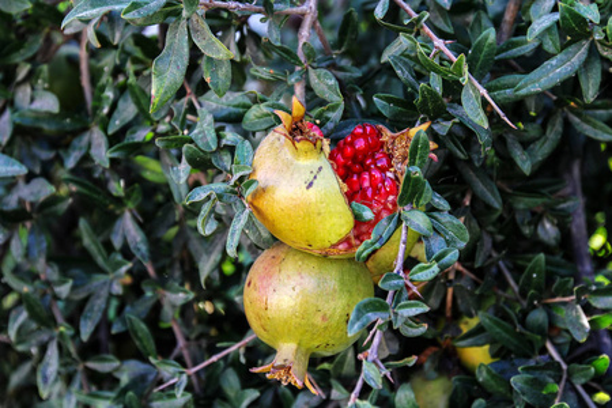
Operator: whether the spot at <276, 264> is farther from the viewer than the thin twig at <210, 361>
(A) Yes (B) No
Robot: B
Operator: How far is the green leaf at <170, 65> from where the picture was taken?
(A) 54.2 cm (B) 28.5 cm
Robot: A
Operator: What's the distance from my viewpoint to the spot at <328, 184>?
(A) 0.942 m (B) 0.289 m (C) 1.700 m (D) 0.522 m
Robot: D
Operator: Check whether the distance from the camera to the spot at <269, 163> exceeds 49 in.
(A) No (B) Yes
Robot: A
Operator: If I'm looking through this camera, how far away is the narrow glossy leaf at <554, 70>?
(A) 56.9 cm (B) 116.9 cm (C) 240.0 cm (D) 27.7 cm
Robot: A
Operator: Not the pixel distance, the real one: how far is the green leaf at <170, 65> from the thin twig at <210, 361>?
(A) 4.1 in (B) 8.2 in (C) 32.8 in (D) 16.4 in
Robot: B
